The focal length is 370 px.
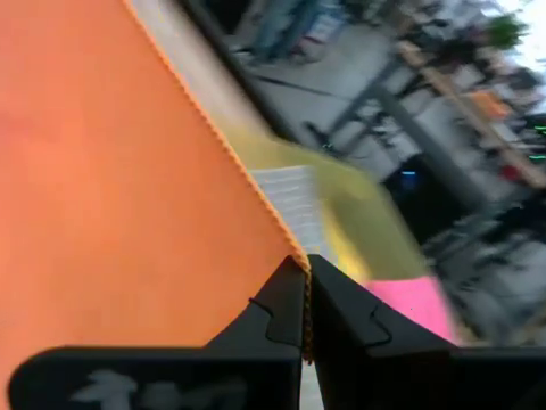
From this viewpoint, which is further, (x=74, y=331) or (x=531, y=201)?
(x=531, y=201)

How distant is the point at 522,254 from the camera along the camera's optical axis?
8.627 feet

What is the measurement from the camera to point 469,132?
2488 millimetres

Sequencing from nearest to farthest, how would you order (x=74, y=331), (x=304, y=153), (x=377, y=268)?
(x=74, y=331) → (x=377, y=268) → (x=304, y=153)

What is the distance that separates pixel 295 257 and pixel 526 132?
2.77 meters

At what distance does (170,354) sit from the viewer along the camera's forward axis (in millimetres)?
34

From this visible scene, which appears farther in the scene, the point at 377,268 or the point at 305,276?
the point at 377,268

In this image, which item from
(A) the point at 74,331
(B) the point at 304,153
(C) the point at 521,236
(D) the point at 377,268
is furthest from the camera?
(C) the point at 521,236

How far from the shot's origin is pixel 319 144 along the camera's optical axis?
300.9cm

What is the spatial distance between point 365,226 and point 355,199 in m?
0.03

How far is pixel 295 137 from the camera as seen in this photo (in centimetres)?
40.0

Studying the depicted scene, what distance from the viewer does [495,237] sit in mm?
2559

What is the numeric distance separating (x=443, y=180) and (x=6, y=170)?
229.2cm

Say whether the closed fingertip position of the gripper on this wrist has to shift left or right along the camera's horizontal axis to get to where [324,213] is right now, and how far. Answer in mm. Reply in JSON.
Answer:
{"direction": "right", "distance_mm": 34}

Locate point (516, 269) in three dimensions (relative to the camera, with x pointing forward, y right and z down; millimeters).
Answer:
(2666, 1760, 465)

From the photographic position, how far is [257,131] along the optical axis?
393 mm

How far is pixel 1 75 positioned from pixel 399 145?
9.461 ft

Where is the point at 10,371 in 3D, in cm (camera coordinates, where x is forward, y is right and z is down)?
(14.3, -10.4, 6.6)

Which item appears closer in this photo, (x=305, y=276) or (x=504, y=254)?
(x=305, y=276)

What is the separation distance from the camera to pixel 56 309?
0.530ft

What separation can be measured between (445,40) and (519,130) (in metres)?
0.76

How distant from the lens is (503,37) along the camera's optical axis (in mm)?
2283

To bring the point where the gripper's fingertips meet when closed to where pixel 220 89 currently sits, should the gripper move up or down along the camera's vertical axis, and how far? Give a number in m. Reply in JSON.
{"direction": "up", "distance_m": 0.145}

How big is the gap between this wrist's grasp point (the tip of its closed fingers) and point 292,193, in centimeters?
14.1

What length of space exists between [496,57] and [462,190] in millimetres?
917

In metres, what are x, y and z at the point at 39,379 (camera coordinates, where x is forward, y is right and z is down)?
(0.035, -0.023, 0.017)

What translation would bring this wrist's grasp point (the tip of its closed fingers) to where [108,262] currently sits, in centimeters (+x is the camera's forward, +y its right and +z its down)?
(6.3, -8.6, 0.8)
